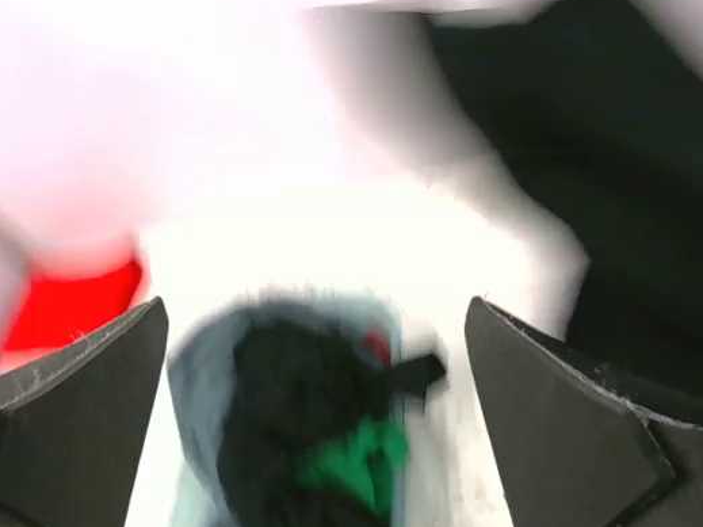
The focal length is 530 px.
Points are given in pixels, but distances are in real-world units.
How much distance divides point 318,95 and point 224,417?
0.457 metres

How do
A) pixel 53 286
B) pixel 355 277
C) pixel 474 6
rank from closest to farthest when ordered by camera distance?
pixel 474 6 → pixel 355 277 → pixel 53 286

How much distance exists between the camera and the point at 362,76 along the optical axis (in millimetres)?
718

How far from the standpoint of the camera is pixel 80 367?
9.6 cm

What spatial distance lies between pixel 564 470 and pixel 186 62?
73.5 centimetres

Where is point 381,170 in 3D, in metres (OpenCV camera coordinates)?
(0.046, -0.147, 0.831)

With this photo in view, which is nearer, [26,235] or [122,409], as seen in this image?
[122,409]

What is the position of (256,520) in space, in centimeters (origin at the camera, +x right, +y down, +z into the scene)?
(-8.6, 23.3, 48.2)

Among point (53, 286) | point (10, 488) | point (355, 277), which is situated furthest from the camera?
point (53, 286)

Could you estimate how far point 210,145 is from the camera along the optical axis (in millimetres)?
826

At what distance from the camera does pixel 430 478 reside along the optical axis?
55.1 centimetres

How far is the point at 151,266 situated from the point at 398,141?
1.472 feet

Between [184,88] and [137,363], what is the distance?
0.698 meters

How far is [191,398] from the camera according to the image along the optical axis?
1.840 ft

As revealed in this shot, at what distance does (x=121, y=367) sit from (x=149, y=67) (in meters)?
0.704

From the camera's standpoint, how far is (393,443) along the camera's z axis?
1.749ft

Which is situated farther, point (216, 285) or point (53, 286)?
point (53, 286)

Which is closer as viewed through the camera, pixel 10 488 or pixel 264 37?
pixel 10 488

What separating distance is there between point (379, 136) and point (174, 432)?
50.6 cm

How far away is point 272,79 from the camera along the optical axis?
725 mm

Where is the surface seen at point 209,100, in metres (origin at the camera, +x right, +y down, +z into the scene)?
(-0.209, -0.238, 0.755)

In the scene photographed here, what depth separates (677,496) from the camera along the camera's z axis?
6.6 centimetres

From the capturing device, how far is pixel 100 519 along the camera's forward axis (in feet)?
0.346
